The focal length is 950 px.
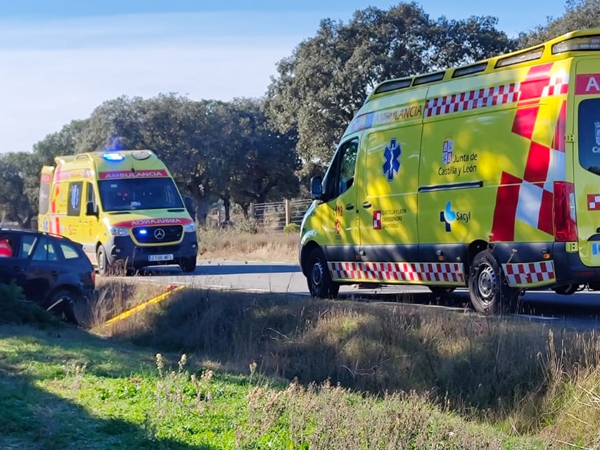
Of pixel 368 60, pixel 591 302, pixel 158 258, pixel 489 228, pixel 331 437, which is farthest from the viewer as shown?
pixel 368 60

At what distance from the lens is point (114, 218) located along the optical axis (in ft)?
71.7

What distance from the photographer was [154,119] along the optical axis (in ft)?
171

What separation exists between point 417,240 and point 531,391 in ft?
14.6

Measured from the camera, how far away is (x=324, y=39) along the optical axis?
121ft

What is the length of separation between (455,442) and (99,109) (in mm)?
49534

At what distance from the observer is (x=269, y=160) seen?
54056 mm

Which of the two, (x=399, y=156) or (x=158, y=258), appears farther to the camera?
(x=158, y=258)

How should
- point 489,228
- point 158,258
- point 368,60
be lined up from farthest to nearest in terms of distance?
point 368,60, point 158,258, point 489,228

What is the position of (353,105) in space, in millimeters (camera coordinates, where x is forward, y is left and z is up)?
(36184, -1986, 4500)

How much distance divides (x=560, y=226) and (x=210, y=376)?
4408mm

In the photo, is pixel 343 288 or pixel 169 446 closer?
pixel 169 446

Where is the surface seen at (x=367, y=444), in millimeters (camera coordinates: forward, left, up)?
(5752, -403, -1320)

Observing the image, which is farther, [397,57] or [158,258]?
[397,57]

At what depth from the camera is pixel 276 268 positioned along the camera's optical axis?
960 inches

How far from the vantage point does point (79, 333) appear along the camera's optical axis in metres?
13.2

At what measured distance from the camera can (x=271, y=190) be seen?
56.8 metres

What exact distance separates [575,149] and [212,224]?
35.8 meters

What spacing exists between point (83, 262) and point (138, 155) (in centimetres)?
802

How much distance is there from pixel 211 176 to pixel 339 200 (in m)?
39.1

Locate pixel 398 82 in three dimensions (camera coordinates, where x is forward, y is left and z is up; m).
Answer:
(13.56, -1.37, 1.99)

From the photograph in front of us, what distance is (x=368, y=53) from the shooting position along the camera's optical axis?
35.4 metres

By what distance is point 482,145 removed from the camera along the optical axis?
11.4m
